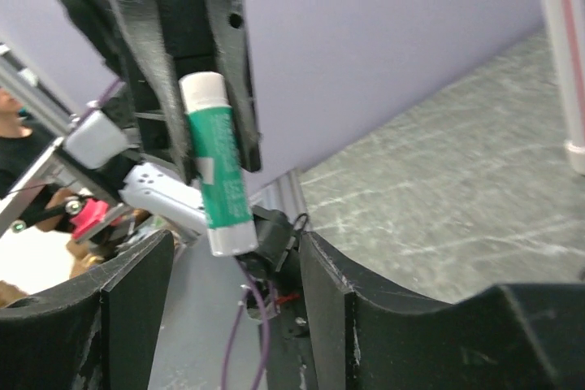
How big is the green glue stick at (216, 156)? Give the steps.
True size ≈ 7.4 cm
Edges: (199, 72), (236, 254)
Size in the image = √((236 - 199)² + (254 - 72)²) = 186 px
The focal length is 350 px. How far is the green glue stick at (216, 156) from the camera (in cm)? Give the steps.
Depth = focal length · true size / size in the image = 350 · 7.4 / 186 = 13.9 cm
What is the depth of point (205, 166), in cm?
13.9
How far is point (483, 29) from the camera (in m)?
0.642
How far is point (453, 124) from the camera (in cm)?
59.8
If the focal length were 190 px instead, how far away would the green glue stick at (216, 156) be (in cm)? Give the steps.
Depth = focal length · true size / size in the image = 190 · 7.4 / 186 = 7.6 cm
